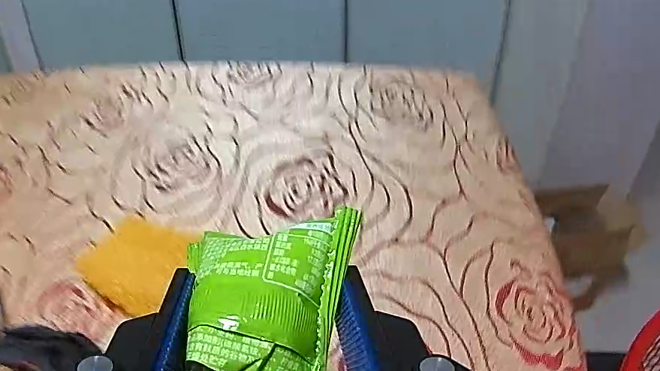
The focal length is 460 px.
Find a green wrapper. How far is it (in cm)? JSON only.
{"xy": [271, 315], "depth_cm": 9.9}
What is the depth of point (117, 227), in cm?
26.9
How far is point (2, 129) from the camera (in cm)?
40.5
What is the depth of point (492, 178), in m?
0.31
